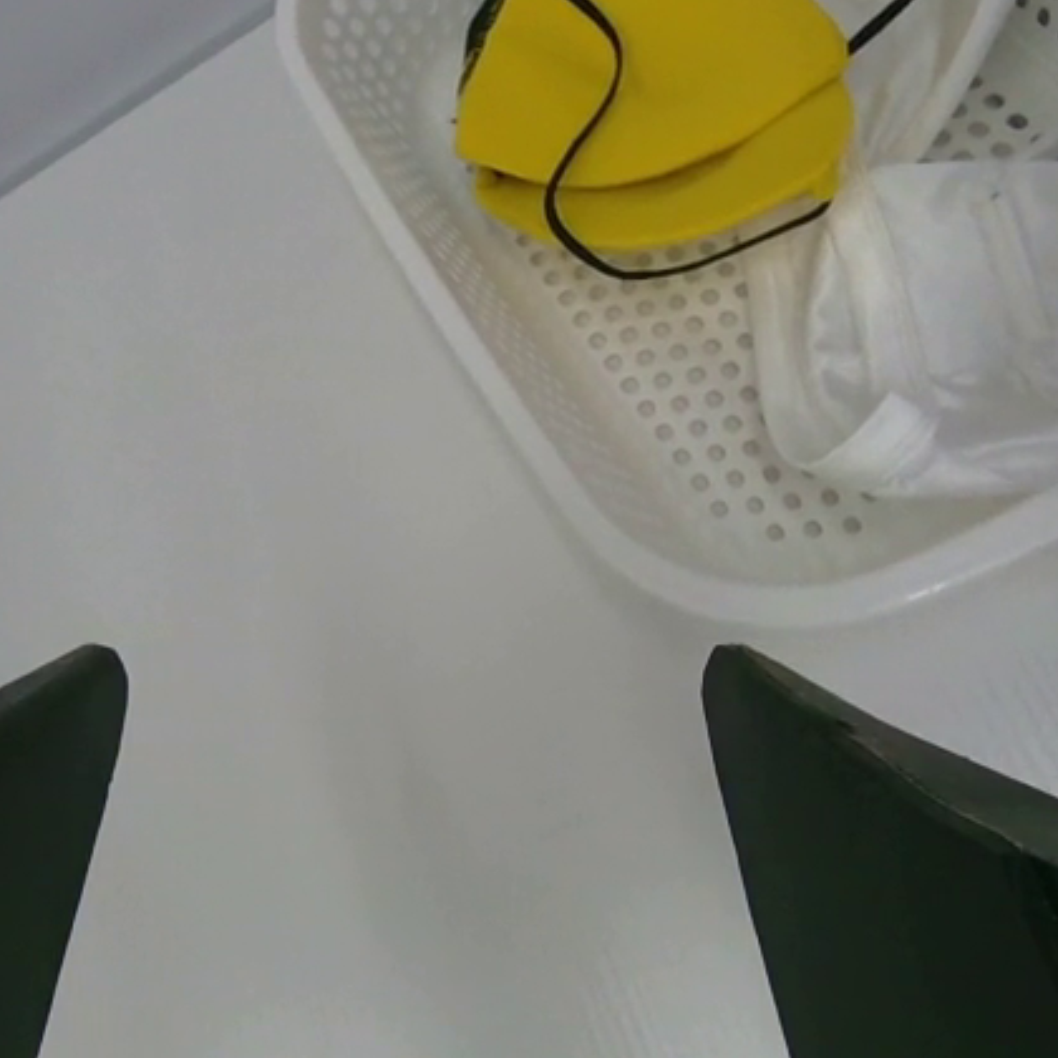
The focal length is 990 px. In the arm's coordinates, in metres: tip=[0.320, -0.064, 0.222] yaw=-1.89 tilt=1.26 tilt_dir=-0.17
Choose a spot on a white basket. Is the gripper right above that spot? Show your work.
White basket: pixel (618, 381)
Going straight down, the gripper lands at: (670, 791)
Error right in the picture ≈ -0.006 m
Error up in the picture ≈ 0.150 m
Picture right, in the arm's axes = (cos(yaw), sin(yaw)) = (cos(-1.89), sin(-1.89)) = (-0.314, -0.949)
Picture up, in the arm's axes = (-sin(yaw), cos(yaw)) = (0.949, -0.314)
Move = error right × picture right + error up × picture up = -0.006 × (-0.314, -0.949) + 0.150 × (0.949, -0.314) = (0.144, -0.041) m
New position = tip + move = (0.320, -0.064) + (0.144, -0.041) = (0.464, -0.105) m
Distance to move = √(0.144² + (-0.041)²) = 0.150 m
Lined up (within 0.02 m)? 0.150 ≥ 0.02, so no
